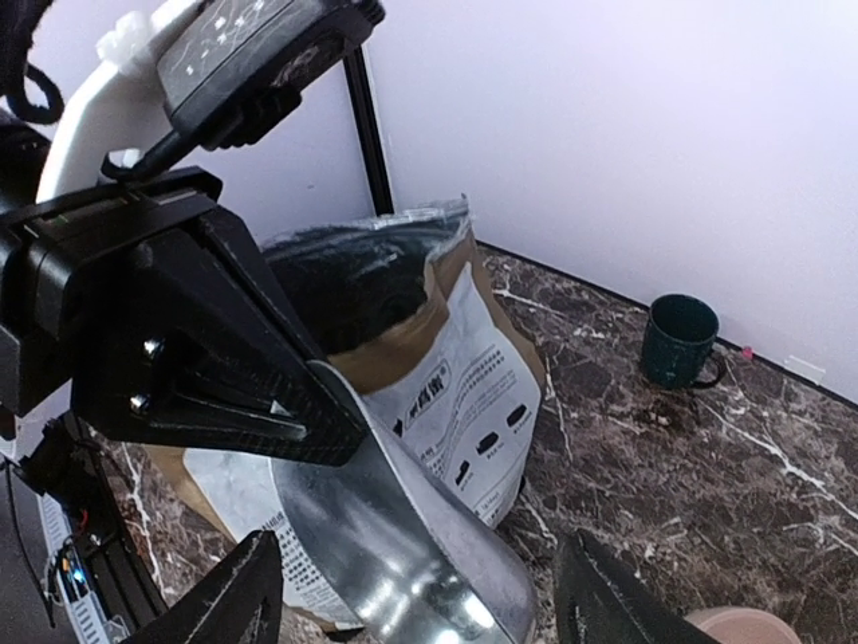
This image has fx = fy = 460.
**Tool frame: the pink bowl located at [728, 624]'s up/down offset from the tool axis? No need to be exact.**
down by 25 centimeters

**How far in the gripper's pointing direction does the pink bowl located at [728, 624] lie beyond the fingertips? No need to be exact.**
7 centimeters

**how far till the fingertips are even with the silver scoop located at [424, 573]
No need to be exact.**
2 centimeters

**How far across, left or right, is the pink bowl located at [728, 624] from the jaws? No need to be exact.**
right by 26 centimeters

**How much up-down offset separates the silver scoop located at [424, 573] from the TCP's approach line in the tool frame? No need to be exact.**
down by 4 centimeters

